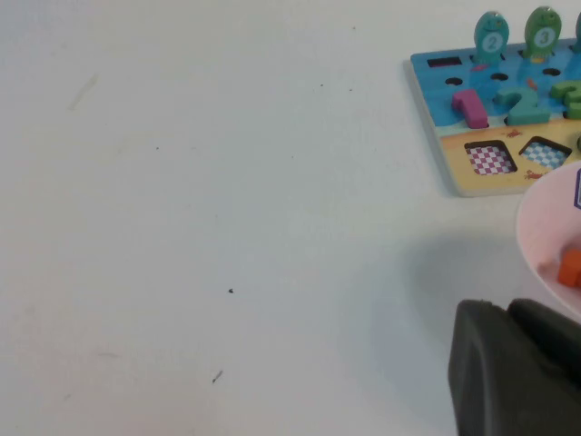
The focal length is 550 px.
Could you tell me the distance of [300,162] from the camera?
0.36 m

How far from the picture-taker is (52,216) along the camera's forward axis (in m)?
0.34

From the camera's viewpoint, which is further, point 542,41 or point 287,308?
point 542,41

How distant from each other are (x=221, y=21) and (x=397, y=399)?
393 millimetres

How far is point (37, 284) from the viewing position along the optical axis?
0.981 ft

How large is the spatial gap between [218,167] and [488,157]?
0.555ft

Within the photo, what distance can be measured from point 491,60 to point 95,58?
324 mm

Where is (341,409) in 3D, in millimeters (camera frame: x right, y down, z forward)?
(24, 79, 236)

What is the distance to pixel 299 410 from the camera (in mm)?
237

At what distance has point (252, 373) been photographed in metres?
0.25

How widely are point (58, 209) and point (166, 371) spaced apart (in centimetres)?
14.5

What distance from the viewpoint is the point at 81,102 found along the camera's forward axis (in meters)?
0.43

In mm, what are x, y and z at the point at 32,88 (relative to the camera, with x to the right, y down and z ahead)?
(-205, -111, 452)

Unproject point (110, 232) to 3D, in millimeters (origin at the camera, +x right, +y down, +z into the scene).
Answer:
(-102, 4, 324)

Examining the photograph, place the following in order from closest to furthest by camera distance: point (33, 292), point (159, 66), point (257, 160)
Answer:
point (33, 292), point (257, 160), point (159, 66)

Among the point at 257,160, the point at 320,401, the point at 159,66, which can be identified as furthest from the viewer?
the point at 159,66

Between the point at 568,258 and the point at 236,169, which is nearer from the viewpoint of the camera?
the point at 568,258

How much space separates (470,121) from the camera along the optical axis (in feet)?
1.17

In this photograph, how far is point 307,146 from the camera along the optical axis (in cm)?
36.8

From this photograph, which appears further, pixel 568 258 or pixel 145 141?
pixel 145 141

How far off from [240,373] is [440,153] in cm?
19.2

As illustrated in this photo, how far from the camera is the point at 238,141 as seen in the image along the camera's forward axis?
1.241 feet

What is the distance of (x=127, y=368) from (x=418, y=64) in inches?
11.91
